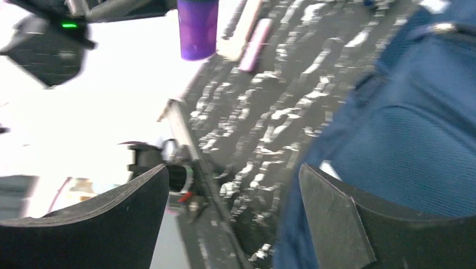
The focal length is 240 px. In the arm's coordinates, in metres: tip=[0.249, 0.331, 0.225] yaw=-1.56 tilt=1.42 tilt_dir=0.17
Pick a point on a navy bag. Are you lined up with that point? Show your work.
Navy bag: pixel (399, 137)
Going straight down, the gripper lands at: (361, 209)
Gap right in the image ≈ 0.073 m
Gap up in the image ≈ 0.034 m
Image right, in the arm's axes = (cos(yaw), sin(yaw)) = (cos(-1.56), sin(-1.56)) = (0.011, -1.000)
Image up, in the arm's axes = (-sin(yaw), cos(yaw)) = (1.000, 0.011)
Move = gap right × image right + gap up × image up = 0.073 × (0.011, -1.000) + 0.034 × (1.000, 0.011) = (0.035, -0.073) m
New position = tip + move = (0.249, 0.331) + (0.035, -0.073) = (0.284, 0.258) m
Distance to move = √(0.035² + (-0.073)²) = 0.081 m
Lined up (within 0.02 m)? 0.081 ≥ 0.02, so no
